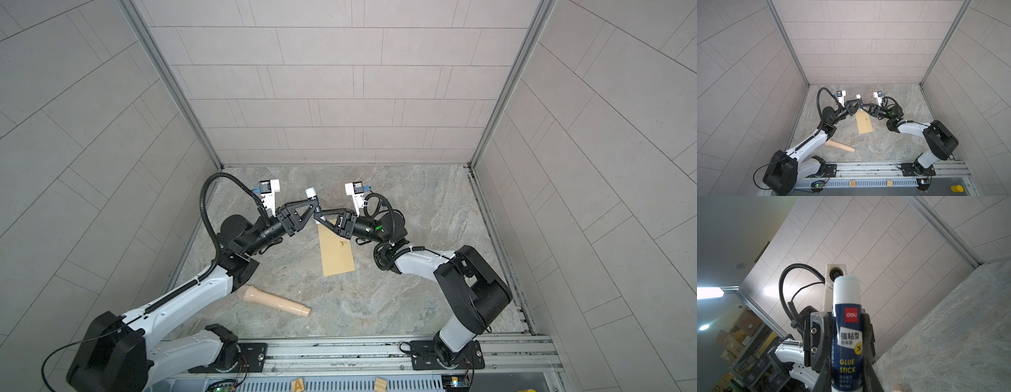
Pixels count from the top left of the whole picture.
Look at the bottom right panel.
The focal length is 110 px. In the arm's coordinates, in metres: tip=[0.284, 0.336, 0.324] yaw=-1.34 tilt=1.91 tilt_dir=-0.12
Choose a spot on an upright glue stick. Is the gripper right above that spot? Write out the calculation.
Upright glue stick: at (847, 331)
Spot straight below the gripper: (847, 364)
Gap right in the picture ≈ 0.021 m
Gap up in the picture ≈ -0.016 m (measured parallel to the ground, though from here the point appears above the landing spot)
Picture right, in the arm's axes = (cos(yaw), sin(yaw)) = (cos(-1.34), sin(-1.34)) = (0.229, -0.973)
Picture up, in the arm's axes = (-sin(yaw), cos(yaw)) = (0.973, 0.229)
Move = gap right * picture right + gap up * picture up = 0.021 * (0.229, -0.973) + (-0.016) * (0.973, 0.229) = (-0.011, -0.024) m
Goal = tip + move = (0.284, 0.336) + (-0.011, -0.024) = (0.273, 0.312) m
Distance to move = sqrt((-0.011)^2 + (-0.024)^2) = 0.026 m
Lined up (within 0.02 m)? 0.026 >= 0.02, so no
